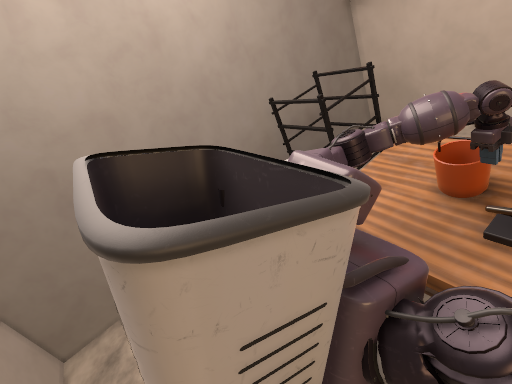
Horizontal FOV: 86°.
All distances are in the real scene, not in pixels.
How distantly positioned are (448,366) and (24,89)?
2.16 metres

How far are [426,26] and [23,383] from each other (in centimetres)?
390.1

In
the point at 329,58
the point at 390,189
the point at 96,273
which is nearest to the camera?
the point at 390,189

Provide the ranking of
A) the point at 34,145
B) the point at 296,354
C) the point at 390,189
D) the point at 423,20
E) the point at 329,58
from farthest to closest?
1. the point at 329,58
2. the point at 423,20
3. the point at 34,145
4. the point at 390,189
5. the point at 296,354

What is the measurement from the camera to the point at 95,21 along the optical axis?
1.68 meters

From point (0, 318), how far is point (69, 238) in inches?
25.23

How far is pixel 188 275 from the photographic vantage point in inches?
5.81

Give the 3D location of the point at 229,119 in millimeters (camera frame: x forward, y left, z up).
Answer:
(2327, 226, 619)

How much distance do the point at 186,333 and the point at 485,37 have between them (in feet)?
9.63

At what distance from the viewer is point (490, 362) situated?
236mm

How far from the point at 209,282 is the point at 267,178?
221mm

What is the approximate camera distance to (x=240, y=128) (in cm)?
240.5

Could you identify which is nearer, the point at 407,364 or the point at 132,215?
the point at 407,364

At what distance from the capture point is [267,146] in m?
2.61

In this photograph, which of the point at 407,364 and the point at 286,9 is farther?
the point at 286,9

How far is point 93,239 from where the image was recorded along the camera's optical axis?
0.446 ft

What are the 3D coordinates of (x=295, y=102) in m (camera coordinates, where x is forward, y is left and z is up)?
(2.040, -0.296, 0.670)

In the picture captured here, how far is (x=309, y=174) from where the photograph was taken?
29.3 cm

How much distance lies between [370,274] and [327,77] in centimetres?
286.3

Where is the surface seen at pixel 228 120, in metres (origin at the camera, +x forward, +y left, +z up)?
(2.324, 0.235, 0.610)

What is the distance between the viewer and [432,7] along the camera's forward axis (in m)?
2.24

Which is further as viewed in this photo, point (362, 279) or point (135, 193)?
point (135, 193)

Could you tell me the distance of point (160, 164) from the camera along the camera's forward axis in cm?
44.4
